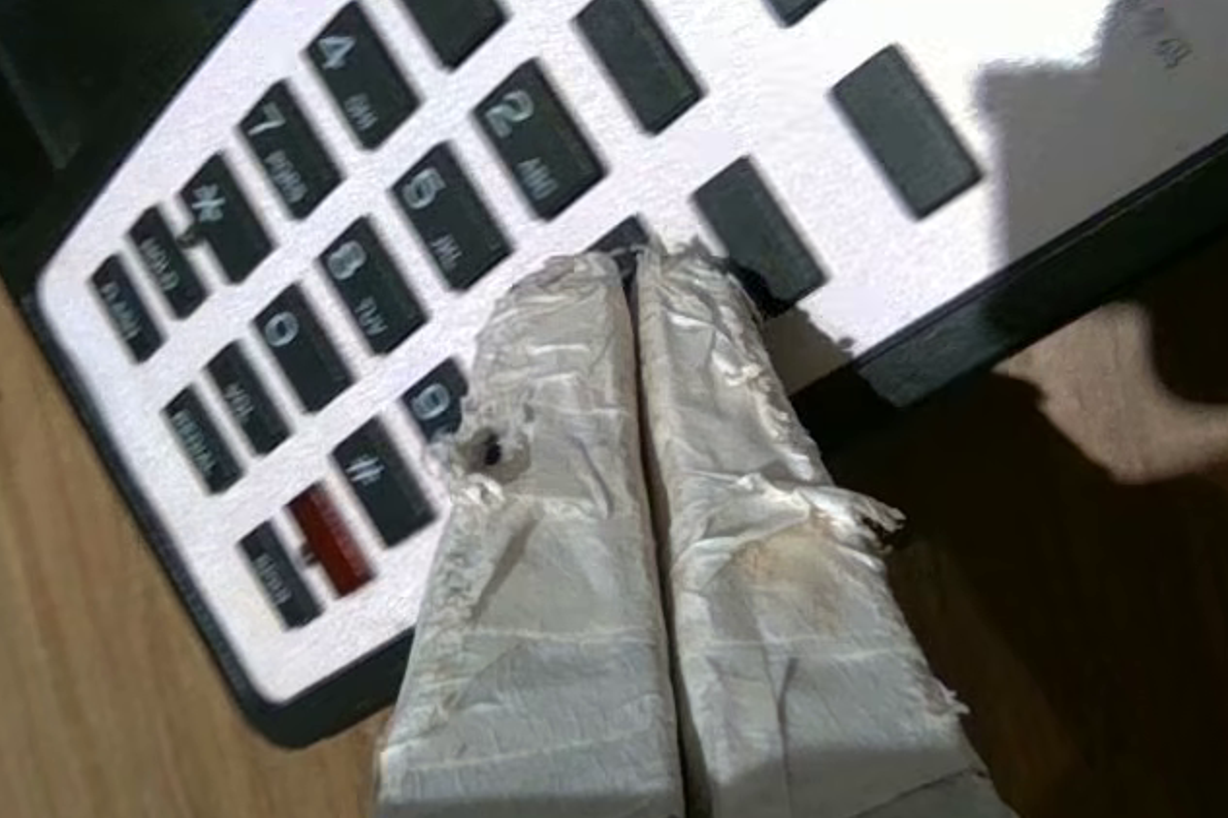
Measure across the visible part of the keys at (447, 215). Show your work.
Physical span ≈ 1.5 cm
Edges: (415, 163), (484, 274)
Apparent span = √((484 − 415)² + (274 − 163)²) = 131 px
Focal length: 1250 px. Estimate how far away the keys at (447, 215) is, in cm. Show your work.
Depth = focal length × physical span ÷ apparent span = 1250 × 1.5 ÷ 131 = 14.3 cm
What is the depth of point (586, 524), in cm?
8.8
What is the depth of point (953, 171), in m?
0.110
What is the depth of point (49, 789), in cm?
26.0
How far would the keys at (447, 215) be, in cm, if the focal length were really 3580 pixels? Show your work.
Depth = focal length × physical span ÷ apparent span = 3580 × 1.5 ÷ 131 = 41.0 cm
